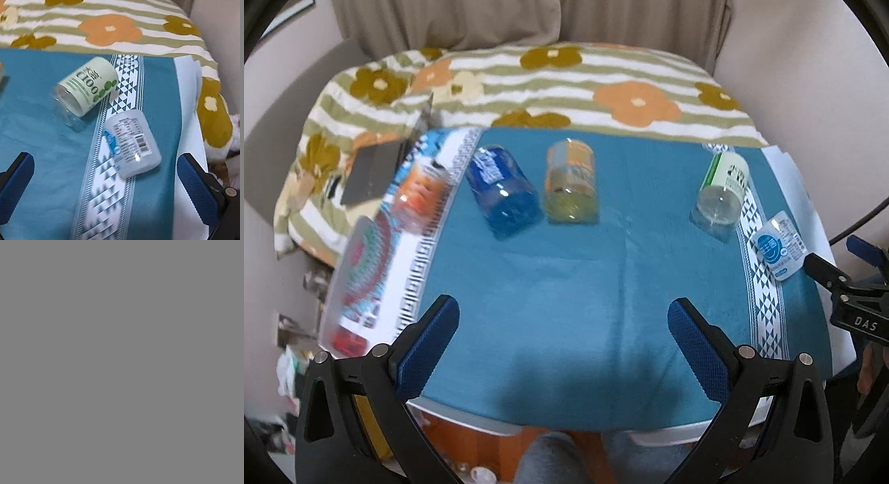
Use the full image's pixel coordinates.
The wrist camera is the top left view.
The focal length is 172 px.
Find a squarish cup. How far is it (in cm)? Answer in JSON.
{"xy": [131, 142], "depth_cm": 19.8}
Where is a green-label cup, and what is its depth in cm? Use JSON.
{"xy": [87, 86], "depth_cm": 24.1}
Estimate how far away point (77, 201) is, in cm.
20.6
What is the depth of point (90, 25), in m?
0.747
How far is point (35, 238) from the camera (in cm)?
16.9
